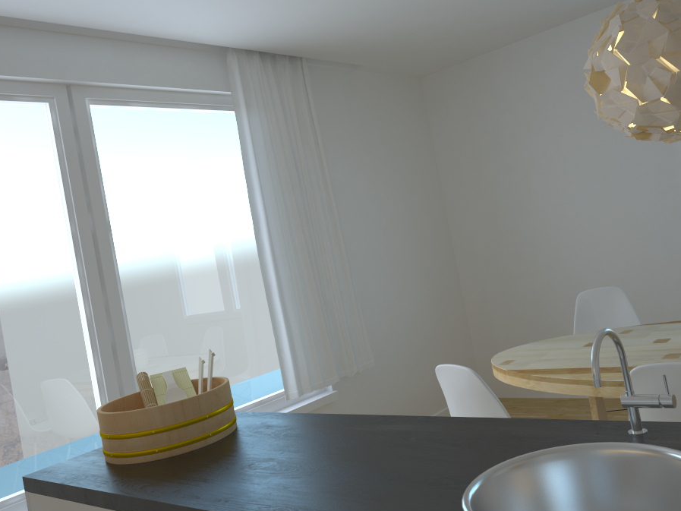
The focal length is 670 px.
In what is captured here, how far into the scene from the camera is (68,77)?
327 cm

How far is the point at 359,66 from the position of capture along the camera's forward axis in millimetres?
4893

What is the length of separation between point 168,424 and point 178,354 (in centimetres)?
186

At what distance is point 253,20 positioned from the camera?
140 inches

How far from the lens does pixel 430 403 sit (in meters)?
5.03

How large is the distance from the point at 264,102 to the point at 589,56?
6.55 feet

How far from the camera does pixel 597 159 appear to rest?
4.68 m

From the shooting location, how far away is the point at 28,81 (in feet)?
10.4

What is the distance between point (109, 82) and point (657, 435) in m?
3.05

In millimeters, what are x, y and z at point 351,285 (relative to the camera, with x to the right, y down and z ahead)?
(71, 199, 4444)

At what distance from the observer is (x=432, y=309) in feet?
17.1

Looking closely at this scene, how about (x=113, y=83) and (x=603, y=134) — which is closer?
(x=113, y=83)

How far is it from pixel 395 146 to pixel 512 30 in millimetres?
1197

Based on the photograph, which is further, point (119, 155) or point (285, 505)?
point (119, 155)

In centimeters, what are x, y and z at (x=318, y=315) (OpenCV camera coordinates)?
(-13, 36, 413)

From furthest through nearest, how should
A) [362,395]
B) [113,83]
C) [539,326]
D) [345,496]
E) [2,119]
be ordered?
[539,326] > [362,395] > [113,83] > [2,119] > [345,496]

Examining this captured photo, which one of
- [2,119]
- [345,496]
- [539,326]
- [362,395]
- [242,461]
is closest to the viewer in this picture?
[345,496]

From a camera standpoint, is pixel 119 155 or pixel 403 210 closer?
pixel 119 155

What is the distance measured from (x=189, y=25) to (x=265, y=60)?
0.79 meters

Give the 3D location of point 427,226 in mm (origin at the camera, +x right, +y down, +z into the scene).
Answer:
(689, -230, 5322)

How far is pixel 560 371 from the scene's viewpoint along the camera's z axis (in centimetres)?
285

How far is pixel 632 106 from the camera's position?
2607 millimetres

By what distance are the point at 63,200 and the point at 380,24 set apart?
6.81 feet
